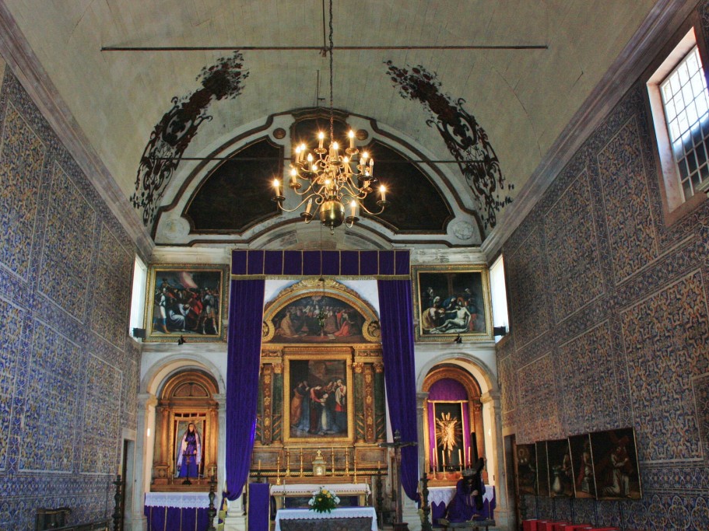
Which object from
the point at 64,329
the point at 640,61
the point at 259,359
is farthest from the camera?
the point at 259,359

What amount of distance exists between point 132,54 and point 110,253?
3768 millimetres

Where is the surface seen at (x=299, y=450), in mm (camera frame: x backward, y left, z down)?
(-16836, 1403, 4702)

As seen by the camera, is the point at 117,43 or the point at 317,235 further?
the point at 317,235

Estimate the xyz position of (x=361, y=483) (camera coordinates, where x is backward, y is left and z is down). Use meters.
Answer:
(-15.79, -0.17, 5.21)

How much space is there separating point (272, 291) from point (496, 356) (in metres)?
6.13

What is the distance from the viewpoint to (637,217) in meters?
8.70

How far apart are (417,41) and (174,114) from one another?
526cm

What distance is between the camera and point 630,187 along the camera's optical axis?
886 centimetres

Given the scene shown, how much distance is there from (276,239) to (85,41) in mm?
7664

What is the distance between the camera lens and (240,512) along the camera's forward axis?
14.9 meters

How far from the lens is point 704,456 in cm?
728

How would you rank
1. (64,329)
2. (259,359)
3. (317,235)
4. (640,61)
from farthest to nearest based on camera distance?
(317,235)
(259,359)
(64,329)
(640,61)

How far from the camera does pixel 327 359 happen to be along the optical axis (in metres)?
17.6

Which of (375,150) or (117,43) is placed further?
(375,150)

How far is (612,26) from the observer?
8.77 meters

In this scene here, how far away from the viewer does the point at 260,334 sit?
14714 millimetres

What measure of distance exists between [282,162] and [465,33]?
6.03 m

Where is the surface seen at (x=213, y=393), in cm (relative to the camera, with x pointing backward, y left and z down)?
(-1805, 383, 349)

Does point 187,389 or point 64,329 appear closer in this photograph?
point 64,329

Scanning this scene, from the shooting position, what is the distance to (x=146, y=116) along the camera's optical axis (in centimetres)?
1280

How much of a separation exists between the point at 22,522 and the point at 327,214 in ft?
18.4

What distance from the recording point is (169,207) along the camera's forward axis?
16024mm
